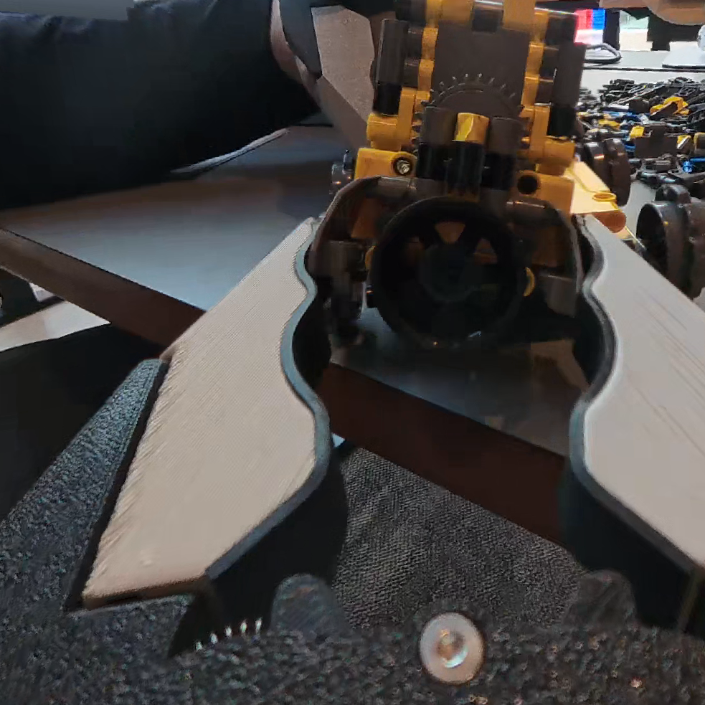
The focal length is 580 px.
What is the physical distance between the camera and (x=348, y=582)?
0.930m

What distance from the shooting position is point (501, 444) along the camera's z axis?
147 mm

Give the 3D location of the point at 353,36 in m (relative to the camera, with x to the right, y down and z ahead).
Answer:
(0.002, -0.141, 0.244)

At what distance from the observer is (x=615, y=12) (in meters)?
1.737

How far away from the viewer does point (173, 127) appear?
1.154ft

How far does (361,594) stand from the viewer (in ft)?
2.983

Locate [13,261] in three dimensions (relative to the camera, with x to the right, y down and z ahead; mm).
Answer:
(-178, -54, 350)

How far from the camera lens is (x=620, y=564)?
0.068 metres

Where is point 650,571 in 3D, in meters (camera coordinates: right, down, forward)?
(0.034, 0.025, 0.064)

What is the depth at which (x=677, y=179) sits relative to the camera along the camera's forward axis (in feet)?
0.838

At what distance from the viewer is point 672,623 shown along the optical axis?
0.065 meters

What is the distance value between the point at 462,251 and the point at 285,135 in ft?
1.267

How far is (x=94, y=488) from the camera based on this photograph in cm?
7.9
